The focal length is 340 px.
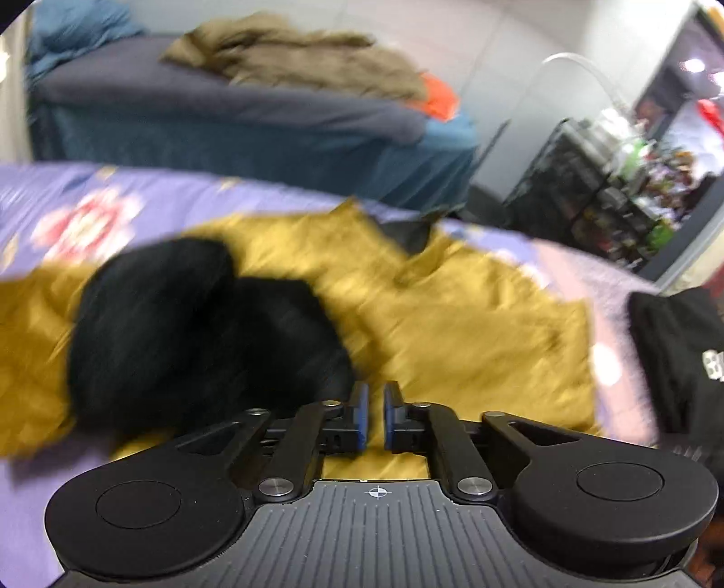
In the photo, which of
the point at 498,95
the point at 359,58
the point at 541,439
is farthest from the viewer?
the point at 498,95

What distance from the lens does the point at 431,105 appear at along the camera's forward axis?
70.0cm

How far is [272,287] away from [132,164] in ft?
2.99

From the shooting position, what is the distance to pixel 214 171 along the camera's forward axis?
760 mm

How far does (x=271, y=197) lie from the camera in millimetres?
405

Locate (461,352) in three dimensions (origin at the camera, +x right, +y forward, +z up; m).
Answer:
(0.076, 0.277, -0.040)

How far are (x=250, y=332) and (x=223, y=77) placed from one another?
2.555 feet

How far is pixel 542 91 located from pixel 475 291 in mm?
1214

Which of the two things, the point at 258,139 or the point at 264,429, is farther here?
the point at 258,139

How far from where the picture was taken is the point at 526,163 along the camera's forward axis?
127.3cm

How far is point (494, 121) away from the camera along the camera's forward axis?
1.17 metres

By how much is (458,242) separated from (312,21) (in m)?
1.20

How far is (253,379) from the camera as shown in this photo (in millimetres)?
177

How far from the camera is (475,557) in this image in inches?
1.62

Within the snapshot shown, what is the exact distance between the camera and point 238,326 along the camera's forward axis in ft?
0.60

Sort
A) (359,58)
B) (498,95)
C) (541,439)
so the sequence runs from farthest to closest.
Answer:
(498,95) > (359,58) > (541,439)

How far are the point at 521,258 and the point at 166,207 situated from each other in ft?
1.67

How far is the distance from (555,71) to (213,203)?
4.462ft

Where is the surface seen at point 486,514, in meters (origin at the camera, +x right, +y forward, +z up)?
(0.022, 0.052, -0.040)

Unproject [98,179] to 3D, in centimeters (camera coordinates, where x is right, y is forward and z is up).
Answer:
(-36.9, 31.6, 16.9)

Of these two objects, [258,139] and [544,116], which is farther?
[544,116]

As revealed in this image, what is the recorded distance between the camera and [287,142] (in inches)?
27.23

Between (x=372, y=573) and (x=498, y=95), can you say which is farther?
(x=498, y=95)
